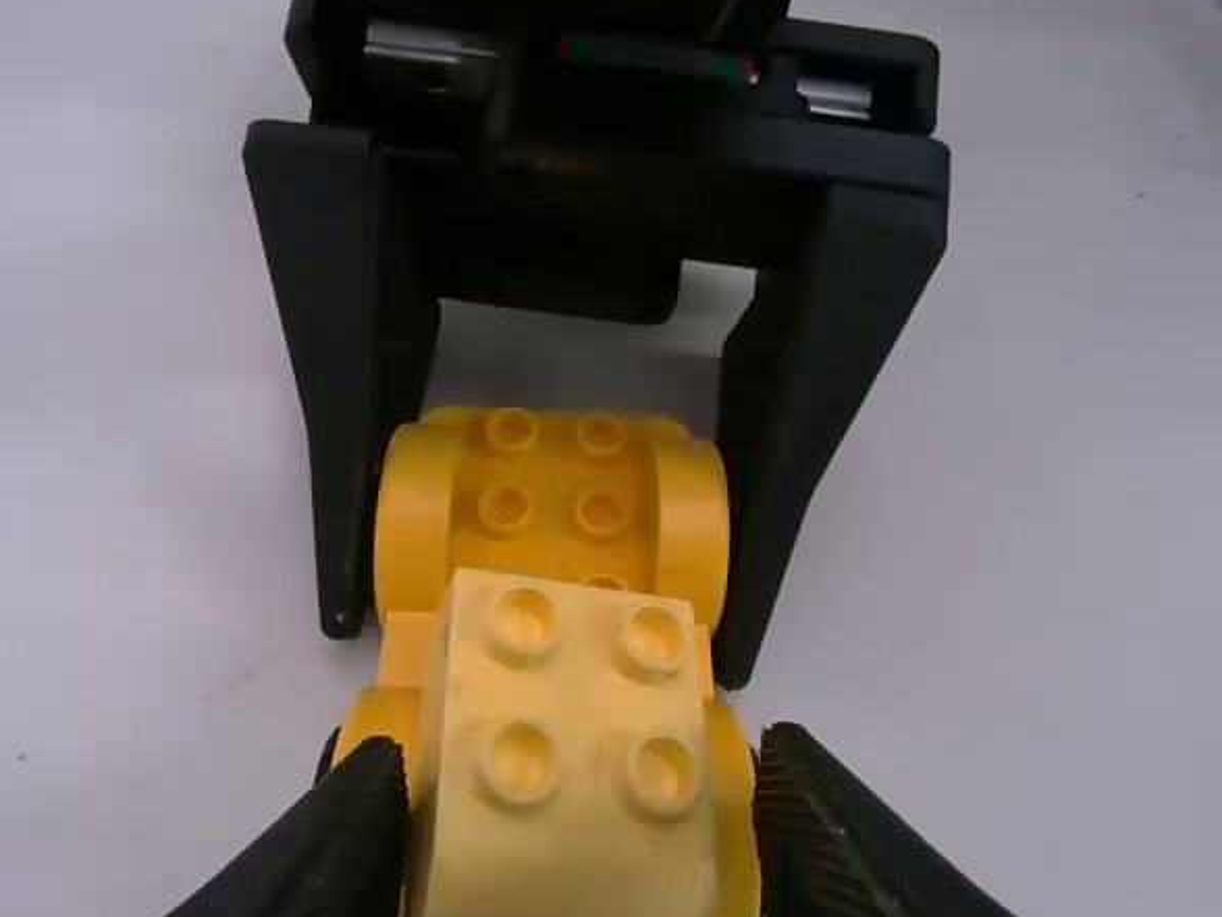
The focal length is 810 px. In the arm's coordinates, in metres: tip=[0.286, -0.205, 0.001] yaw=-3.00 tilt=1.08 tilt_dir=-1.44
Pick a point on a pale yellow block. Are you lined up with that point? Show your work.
Pale yellow block: at (558, 851)
Where the gripper would land if lowered straight down: (583, 776)
Offset right in the image ≈ -0.003 m
Offset up in the image ≈ -0.010 m
Image right, in the arm's axes = (cos(yaw), sin(yaw)) = (cos(-3.00), sin(-3.00)) = (-0.990, -0.141)
Image up, in the arm's axes = (-sin(yaw), cos(yaw)) = (0.141, -0.990)
Move = offset right × image right + offset up × image up = -0.003 × (-0.990, -0.141) + (-0.010) × (0.141, -0.990) = (0.002, 0.010) m
Goal = tip + move = (0.286, -0.205) + (0.002, 0.010) = (0.288, -0.195) m
Length of the move = √(0.002² + 0.010²) = 0.010 m
Lined up (within 0.02 m)? 0.010 < 0.02, so yes
